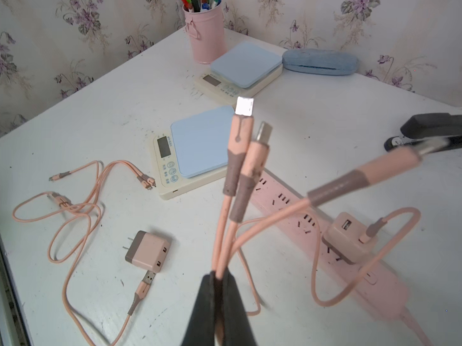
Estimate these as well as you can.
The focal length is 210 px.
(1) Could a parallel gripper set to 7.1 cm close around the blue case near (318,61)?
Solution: yes
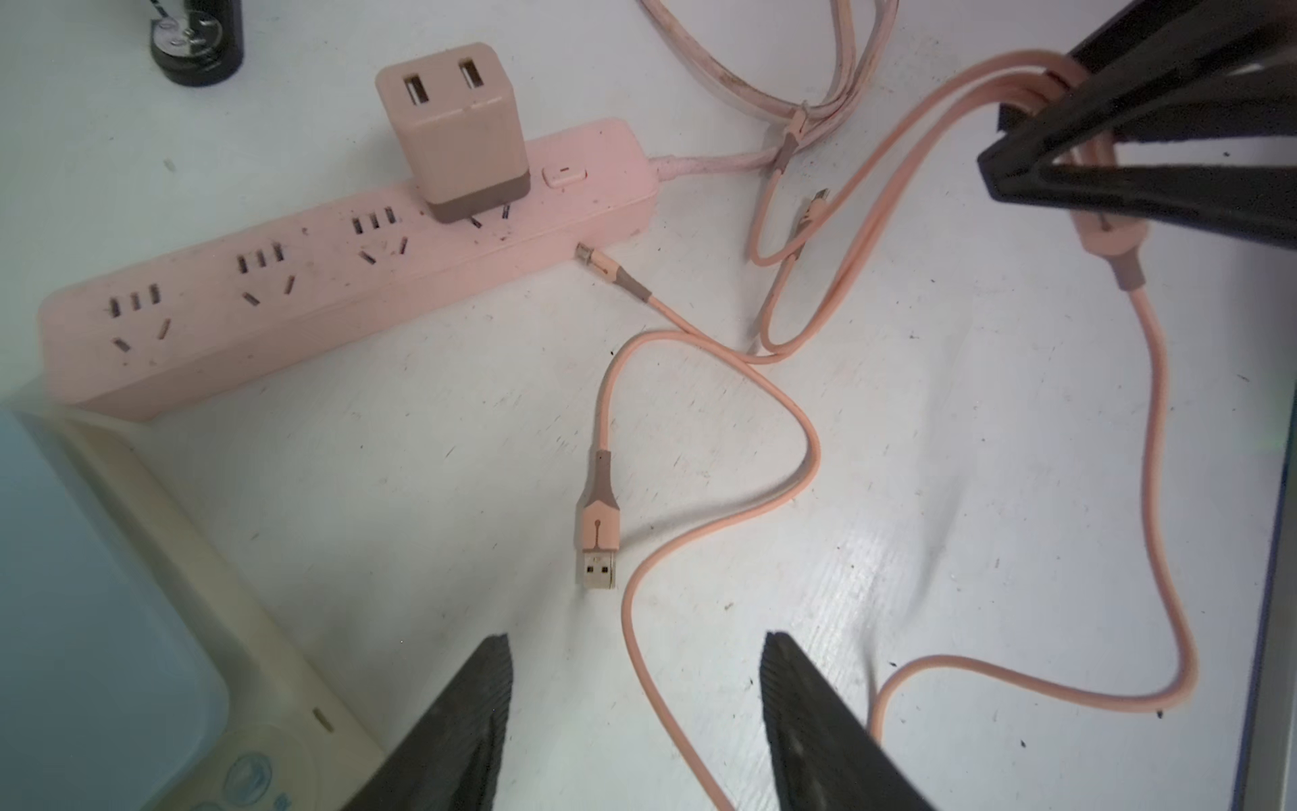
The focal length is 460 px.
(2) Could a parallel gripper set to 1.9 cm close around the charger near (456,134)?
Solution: no
